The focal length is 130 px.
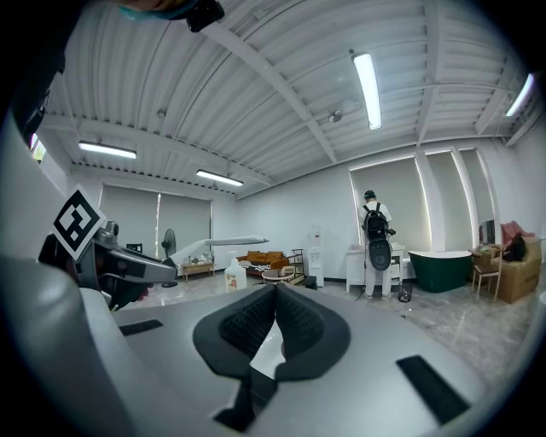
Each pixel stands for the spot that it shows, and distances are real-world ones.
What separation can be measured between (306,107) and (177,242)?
4876 mm

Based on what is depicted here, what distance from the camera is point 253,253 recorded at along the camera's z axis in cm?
421.3

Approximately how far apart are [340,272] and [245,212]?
3841mm

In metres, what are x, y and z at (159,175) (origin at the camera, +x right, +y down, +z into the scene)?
(-3.521, -1.322, 2.982)

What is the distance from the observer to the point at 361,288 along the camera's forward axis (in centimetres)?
215.3

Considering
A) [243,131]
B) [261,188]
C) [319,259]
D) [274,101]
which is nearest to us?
[274,101]

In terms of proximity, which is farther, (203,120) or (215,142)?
(215,142)

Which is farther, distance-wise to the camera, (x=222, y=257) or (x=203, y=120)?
(x=222, y=257)

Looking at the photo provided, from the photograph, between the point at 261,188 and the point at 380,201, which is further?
the point at 261,188

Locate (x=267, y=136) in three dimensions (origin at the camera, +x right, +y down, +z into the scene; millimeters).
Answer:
(-165, -1613, 2244)

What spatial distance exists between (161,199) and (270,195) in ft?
11.984

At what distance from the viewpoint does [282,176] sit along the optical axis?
3798 mm

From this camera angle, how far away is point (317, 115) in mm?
1632

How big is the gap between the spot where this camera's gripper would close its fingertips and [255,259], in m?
4.208

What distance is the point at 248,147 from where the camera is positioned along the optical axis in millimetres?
2528

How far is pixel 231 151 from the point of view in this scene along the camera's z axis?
2.600m

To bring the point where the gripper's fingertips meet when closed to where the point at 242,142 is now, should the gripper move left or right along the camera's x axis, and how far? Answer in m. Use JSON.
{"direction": "left", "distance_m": 0.675}

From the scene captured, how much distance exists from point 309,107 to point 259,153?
146.7 cm

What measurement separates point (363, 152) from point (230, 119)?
284.7 cm

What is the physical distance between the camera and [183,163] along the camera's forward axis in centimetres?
273.3

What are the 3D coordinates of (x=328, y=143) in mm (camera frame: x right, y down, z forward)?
(1094, -1588, 2378)

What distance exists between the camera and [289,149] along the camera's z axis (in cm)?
270.2

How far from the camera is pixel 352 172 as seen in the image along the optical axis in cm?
288.4

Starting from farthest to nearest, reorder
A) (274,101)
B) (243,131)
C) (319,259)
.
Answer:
1. (319,259)
2. (243,131)
3. (274,101)

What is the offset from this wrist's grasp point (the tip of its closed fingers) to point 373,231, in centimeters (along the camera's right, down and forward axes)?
(147.3, 13.6, 156.4)

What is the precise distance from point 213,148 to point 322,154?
2.527 metres

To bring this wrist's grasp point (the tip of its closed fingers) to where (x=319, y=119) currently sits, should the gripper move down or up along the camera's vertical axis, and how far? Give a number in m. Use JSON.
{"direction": "up", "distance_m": 1.779}
